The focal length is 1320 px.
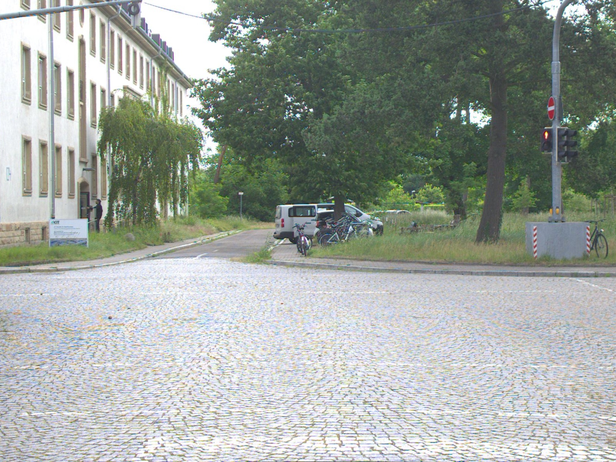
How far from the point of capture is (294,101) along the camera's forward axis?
2021 inches

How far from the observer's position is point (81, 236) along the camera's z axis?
4473 centimetres

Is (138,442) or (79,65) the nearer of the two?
(138,442)

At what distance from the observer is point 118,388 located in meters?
11.1

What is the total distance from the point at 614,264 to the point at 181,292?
42.1 feet

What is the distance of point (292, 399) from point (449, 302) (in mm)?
10928

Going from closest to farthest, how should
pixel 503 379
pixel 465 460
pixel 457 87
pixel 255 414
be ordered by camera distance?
pixel 465 460
pixel 255 414
pixel 503 379
pixel 457 87

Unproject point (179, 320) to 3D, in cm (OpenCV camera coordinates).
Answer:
(-173, 119, 1777)

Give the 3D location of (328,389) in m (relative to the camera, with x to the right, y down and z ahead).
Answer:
(0.17, 1.30, 10.92)

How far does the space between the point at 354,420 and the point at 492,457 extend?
4.73ft

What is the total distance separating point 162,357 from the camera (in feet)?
43.5

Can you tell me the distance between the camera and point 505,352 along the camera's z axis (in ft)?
45.3

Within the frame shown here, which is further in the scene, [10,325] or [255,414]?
[10,325]

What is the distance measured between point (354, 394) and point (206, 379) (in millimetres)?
1619

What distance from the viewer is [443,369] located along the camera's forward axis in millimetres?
12458

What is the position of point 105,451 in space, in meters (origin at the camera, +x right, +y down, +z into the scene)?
(-1.28, 1.38, 8.34)

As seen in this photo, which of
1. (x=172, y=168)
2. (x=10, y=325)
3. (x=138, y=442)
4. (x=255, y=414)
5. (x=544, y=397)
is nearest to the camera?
(x=138, y=442)

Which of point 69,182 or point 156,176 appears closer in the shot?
point 69,182

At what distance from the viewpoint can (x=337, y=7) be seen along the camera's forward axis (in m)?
53.0

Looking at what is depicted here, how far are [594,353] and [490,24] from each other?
1022 inches

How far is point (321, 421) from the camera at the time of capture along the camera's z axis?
932cm

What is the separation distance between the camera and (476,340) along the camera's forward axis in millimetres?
15152

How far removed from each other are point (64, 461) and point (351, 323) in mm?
9379
